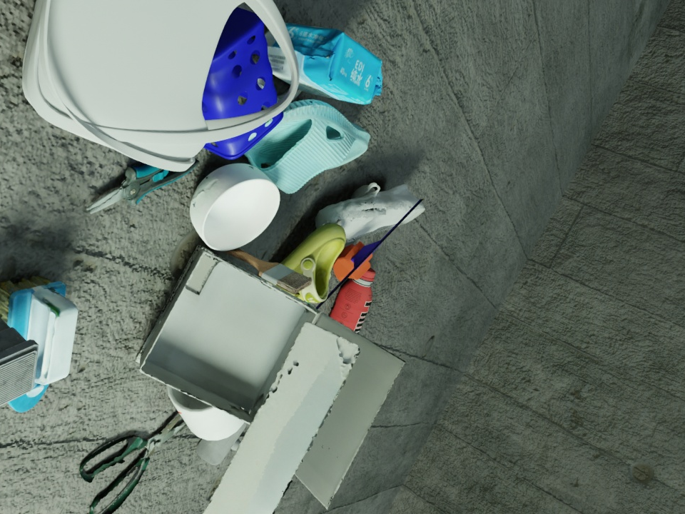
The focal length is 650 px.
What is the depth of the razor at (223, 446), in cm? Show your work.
Opposite edges: (197, 445), (247, 426)
Physical size across the view ≈ 8.6 cm
Size in pixels = √((247 − 197)² + (445 − 426)²) = 53 px
Distance = focal length × physical size / size in pixels = 650 × 8.6 / 53 = 105.5 cm
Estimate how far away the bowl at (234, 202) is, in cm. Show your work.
Opposite edges: (189, 205), (279, 205)
Physical size across the view ≈ 10.4 cm
Size in pixels = 279 − 189 = 90 px
Distance = focal length × physical size / size in pixels = 650 × 10.4 / 90 = 75.1 cm
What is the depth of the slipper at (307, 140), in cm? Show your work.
Opposite edges: (343, 115), (277, 187)
Physical size across the view ≈ 12.2 cm
Size in pixels = √((343 − 277)² + (187 − 115)²) = 98 px
Distance = focal length × physical size / size in pixels = 650 × 12.2 / 98 = 80.9 cm
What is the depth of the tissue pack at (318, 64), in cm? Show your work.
Opposite edges: (268, 47), (383, 76)
Physical size across the view ≈ 13.1 cm
Size in pixels = √((383 − 268)² + (76 − 47)²) = 119 px
Distance = focal length × physical size / size in pixels = 650 × 13.1 / 119 = 71.6 cm
